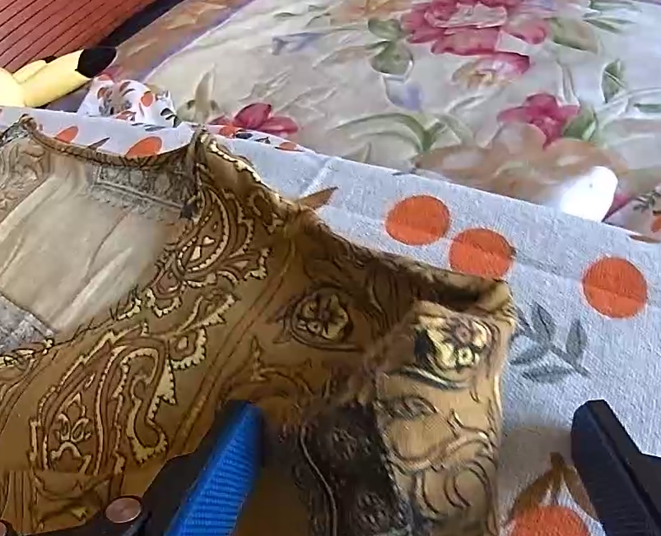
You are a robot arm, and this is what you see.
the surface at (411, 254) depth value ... 0.14 m.
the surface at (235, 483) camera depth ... 0.10 m.
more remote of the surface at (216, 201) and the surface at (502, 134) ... The surface at (502, 134).
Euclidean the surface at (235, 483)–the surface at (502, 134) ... 0.52 m.
